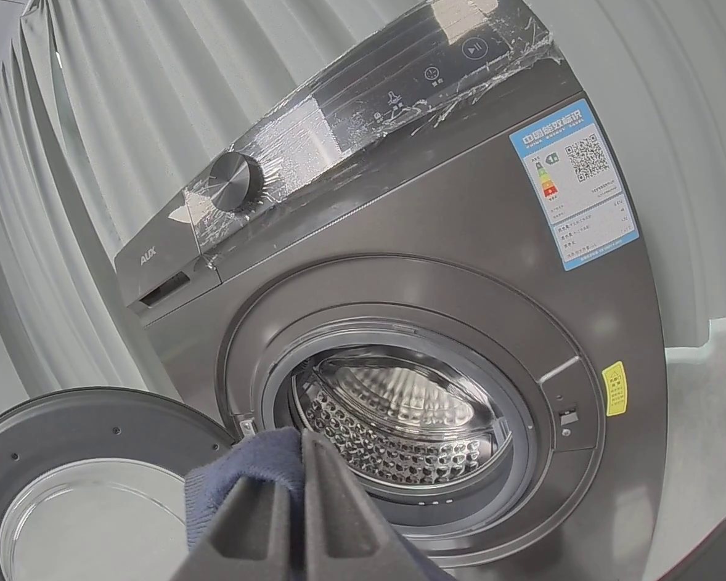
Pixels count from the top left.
(1) Does the spot at [485, 384] or the spot at [395, 122] sit farther from the camera? Answer in a sentence.
Solution: The spot at [485, 384] is the more distant one.
(2) Give me the depth of the spot at [513, 184]. Give it in mm. Roughly is fine. Tell me briefly.
Solution: Depth: 230mm.
(3) how far behind the spot at [380, 63], depth-wise, is the spot at [436, 302], in mm? Roughly is fine. Answer in a sentence.
Solution: Depth difference is 65mm.
(4) Estimate the camera's range to the spot at [381, 118]. Give it in mm. Roughly is fine. Answer in a sentence.
Solution: The depth is 232mm.
(5) how far is it the spot at [485, 384] to the spot at [381, 118]
Give it in mm. Roughly is fine. Tell me briefly.
Solution: ~249mm
(6) Based on this photo, what's the distance between the spot at [436, 302] and the spot at [513, 184], in mm? Roughly is fine. Tell me briefly.
Solution: About 117mm, straight-line.
